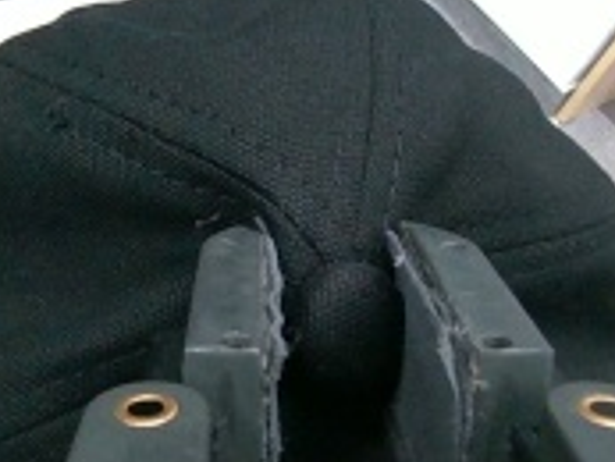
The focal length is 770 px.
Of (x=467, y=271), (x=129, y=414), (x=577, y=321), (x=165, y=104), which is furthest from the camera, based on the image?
(x=577, y=321)

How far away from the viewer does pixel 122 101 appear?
0.116 metres

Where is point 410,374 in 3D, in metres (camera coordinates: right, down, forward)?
(0.013, 0.018, 0.098)

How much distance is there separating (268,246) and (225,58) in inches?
1.55

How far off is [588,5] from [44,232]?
62.52 inches

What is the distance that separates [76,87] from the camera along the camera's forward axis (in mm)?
119

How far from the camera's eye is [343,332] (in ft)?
0.334

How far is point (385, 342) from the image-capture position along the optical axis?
0.103 m

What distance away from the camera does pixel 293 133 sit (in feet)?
0.381

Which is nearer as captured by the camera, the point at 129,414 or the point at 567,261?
the point at 129,414

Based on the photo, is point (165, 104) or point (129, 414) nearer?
point (129, 414)

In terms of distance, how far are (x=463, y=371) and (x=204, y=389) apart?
26 mm

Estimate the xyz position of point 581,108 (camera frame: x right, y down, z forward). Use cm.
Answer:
(58.7, -26.4, 169.6)

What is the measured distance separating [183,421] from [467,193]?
0.075 m

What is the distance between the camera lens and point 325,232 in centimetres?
10.8

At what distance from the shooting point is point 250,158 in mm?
111

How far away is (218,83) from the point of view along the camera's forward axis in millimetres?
121

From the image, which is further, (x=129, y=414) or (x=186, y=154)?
(x=186, y=154)

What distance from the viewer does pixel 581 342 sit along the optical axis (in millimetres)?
135

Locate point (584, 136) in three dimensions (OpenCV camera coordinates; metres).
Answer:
(0.592, -0.202, 1.689)

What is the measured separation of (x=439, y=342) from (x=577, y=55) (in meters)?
1.636

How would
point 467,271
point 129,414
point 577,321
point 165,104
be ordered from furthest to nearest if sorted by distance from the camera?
point 577,321 → point 165,104 → point 467,271 → point 129,414

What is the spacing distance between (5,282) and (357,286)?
5.9 centimetres
